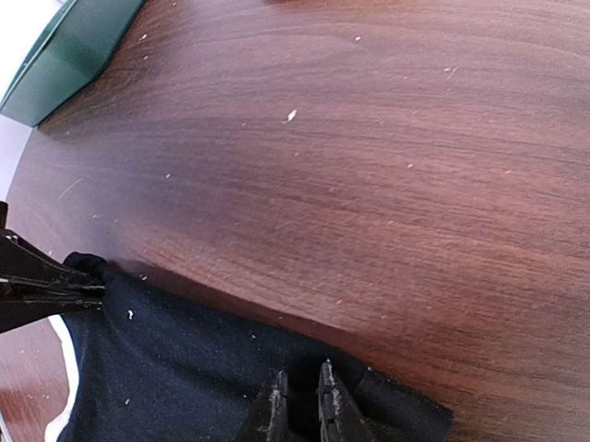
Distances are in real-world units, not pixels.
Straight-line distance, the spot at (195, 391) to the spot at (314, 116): 13.0 cm.
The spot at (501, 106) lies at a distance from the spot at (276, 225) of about 10.2 cm.
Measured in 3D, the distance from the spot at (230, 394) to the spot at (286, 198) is 8.3 cm.
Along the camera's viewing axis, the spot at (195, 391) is 11.4 cm out.
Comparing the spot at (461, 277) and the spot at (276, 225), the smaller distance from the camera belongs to the spot at (461, 277).
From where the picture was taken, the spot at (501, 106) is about 9.8 cm away.
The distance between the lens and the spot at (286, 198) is 12.7 cm.
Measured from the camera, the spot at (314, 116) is 13.3 cm away.
